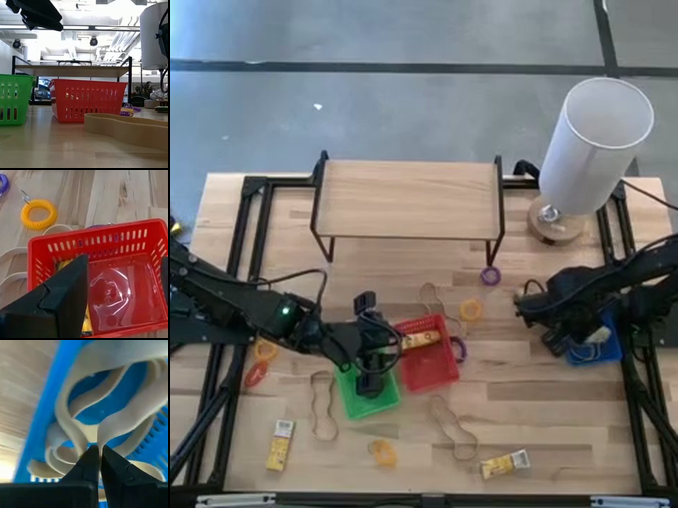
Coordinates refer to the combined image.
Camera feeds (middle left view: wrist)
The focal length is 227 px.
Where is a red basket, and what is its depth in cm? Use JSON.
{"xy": [102, 253], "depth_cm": 28.1}
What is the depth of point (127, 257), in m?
0.290
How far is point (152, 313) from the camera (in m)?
0.251
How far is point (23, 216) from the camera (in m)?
0.325
